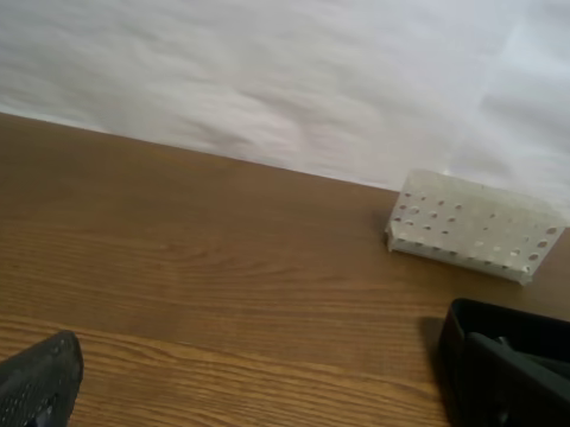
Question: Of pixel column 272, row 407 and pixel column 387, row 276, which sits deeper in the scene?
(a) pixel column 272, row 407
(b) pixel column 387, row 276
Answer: (b)

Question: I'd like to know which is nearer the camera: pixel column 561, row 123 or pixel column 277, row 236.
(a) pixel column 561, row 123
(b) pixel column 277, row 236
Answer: (b)

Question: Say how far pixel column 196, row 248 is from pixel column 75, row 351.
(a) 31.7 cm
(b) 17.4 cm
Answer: (a)

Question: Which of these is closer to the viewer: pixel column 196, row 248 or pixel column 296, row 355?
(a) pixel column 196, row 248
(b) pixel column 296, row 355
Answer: (b)

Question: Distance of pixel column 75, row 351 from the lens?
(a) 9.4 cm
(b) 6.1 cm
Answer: (a)

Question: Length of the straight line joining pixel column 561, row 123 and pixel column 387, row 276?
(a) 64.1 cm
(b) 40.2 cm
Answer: (b)

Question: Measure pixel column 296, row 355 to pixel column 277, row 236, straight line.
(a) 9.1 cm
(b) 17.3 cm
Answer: (b)

